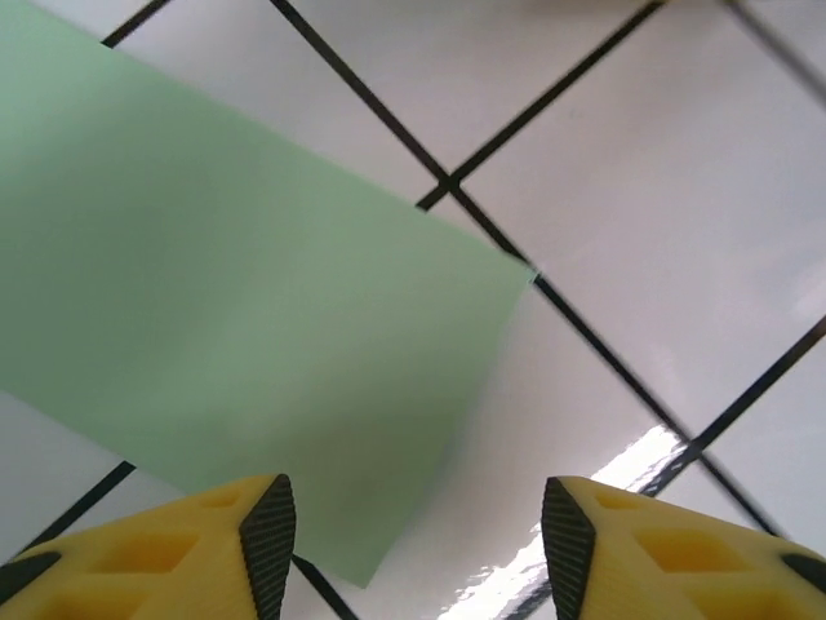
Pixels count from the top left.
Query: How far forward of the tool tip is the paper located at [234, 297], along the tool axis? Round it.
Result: 6 cm
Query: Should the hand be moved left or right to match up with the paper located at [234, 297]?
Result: Left
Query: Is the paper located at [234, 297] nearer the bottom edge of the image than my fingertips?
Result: No
